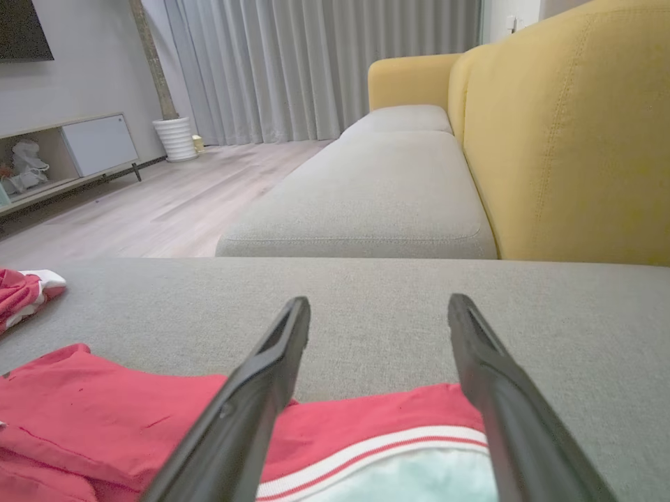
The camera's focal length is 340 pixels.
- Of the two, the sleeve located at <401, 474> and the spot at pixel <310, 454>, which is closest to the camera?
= sleeve located at <401, 474>
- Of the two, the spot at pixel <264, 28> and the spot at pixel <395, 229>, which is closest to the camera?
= spot at pixel <395, 229>
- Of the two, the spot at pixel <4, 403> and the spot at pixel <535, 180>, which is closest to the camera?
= spot at pixel <4, 403>
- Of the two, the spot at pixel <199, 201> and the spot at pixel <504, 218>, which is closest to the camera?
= spot at pixel <504, 218>
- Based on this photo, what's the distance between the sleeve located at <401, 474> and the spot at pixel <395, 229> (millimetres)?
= 492
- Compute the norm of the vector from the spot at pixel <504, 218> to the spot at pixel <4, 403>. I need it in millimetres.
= 683
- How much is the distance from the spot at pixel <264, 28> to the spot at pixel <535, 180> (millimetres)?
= 3838
